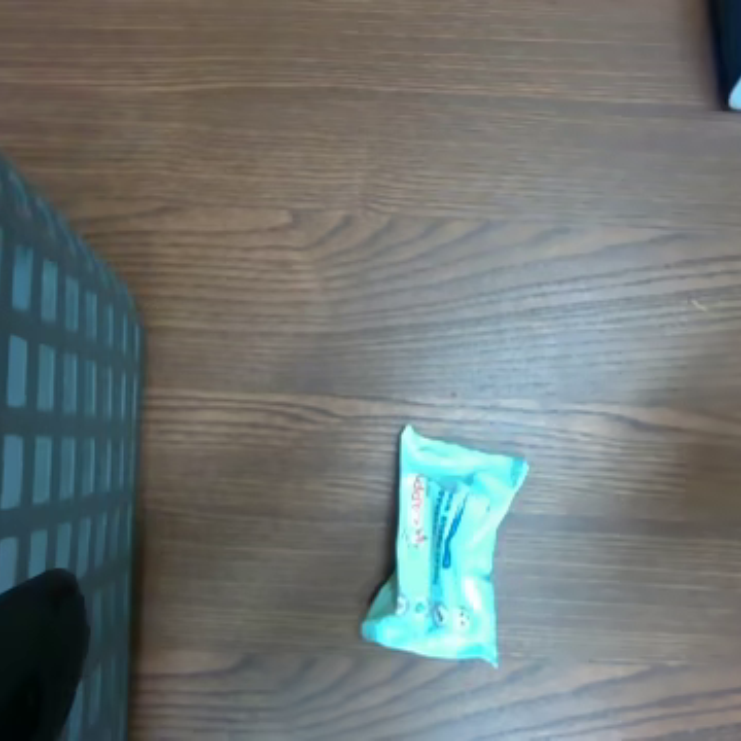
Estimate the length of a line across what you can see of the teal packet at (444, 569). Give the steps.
True size ≈ 12.5 cm
Endpoints: (427, 656), (469, 448)
Apparent size = √((469 - 427)² + (656 - 448)²) = 212 px
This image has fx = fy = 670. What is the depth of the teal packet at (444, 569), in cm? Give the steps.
Depth = focal length · true size / apparent size = 670 · 12.5 / 212 = 39.5 cm
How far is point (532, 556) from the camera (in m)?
0.42
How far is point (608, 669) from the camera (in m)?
0.42
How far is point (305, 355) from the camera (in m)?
0.43
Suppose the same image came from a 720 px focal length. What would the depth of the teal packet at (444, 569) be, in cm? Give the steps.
Depth = focal length · true size / apparent size = 720 · 12.5 / 212 = 42.5 cm
